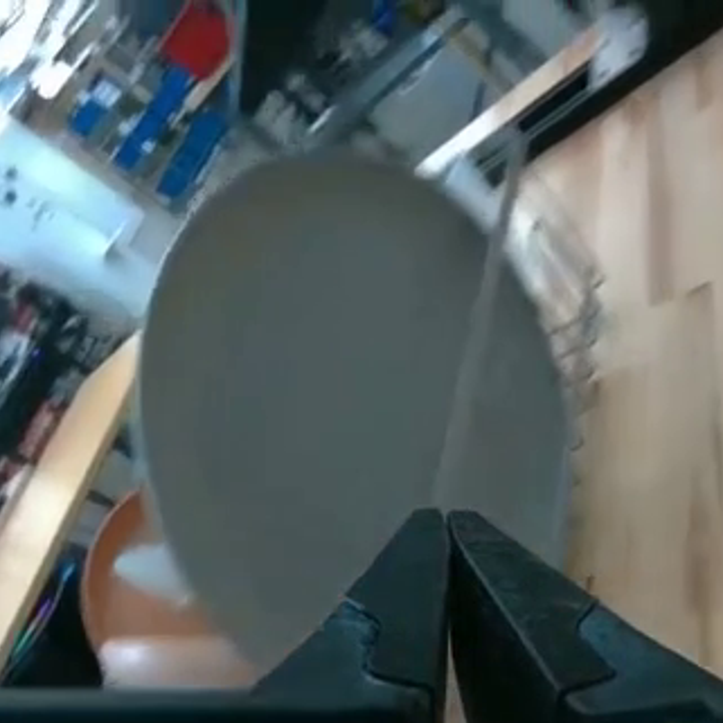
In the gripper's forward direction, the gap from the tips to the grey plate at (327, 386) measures 0.23 m.
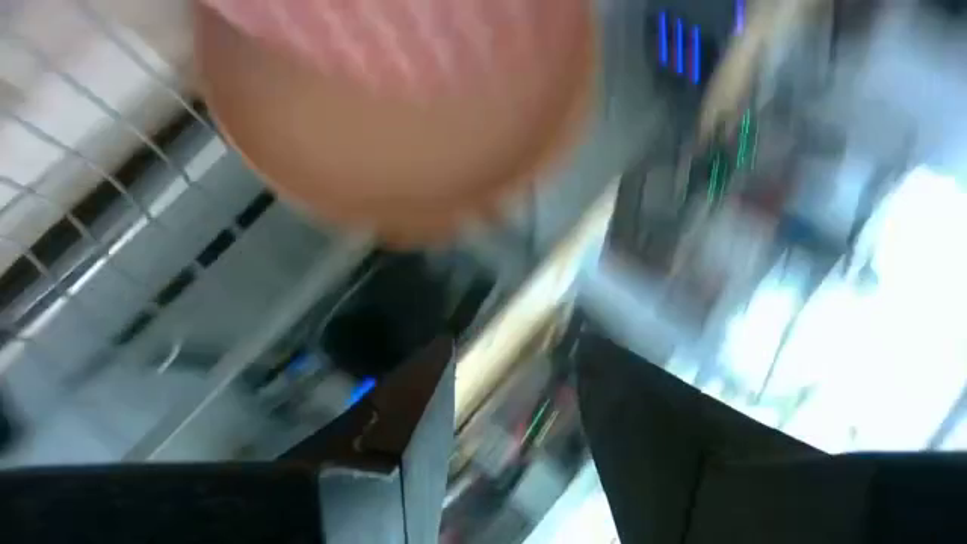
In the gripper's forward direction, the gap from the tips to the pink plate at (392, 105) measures 0.15 m.
